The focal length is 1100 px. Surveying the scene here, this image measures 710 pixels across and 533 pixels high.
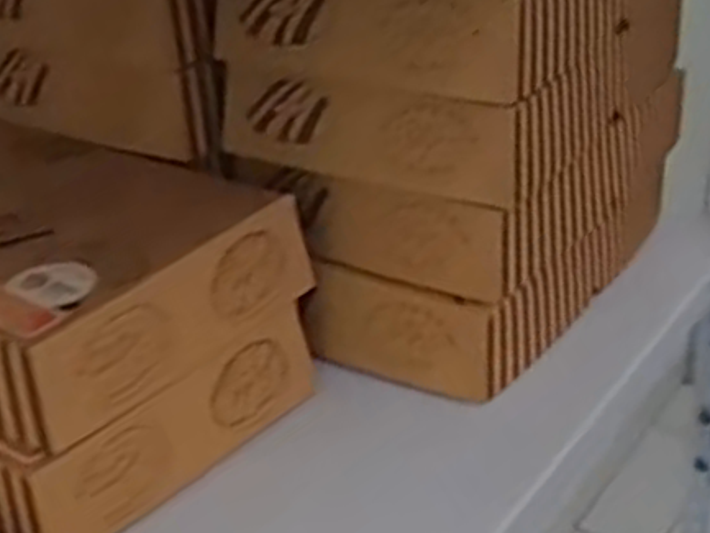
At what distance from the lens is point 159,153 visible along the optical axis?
66.3 centimetres

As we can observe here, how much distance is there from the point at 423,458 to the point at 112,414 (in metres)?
0.174

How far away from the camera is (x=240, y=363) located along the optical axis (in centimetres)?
59.0

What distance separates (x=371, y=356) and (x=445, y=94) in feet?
0.534

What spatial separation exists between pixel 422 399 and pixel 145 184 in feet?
0.642

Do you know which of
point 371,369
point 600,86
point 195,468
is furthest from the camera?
point 600,86

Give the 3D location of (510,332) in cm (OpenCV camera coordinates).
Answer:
(8.8, 3.7, 62.3)

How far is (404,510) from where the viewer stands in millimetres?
602

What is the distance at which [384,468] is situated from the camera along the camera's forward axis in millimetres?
599

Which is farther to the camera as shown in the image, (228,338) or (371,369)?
(371,369)

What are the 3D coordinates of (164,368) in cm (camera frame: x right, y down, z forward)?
(-9.4, 5.0, 54.6)

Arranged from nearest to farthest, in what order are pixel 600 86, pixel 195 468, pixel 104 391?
1. pixel 104 391
2. pixel 195 468
3. pixel 600 86

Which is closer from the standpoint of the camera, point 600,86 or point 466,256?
point 466,256

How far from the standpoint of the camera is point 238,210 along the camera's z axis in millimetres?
590

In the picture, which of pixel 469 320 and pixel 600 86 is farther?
pixel 600 86

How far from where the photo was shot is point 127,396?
529 mm

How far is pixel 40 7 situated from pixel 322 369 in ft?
0.926

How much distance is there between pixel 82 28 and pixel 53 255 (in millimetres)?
170

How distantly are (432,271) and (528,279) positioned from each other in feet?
0.197

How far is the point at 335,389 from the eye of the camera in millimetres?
634

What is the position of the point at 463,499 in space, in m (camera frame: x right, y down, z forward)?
(0.059, 0.128, 0.607)

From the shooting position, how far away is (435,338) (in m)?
0.616

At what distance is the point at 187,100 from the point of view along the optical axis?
0.647m
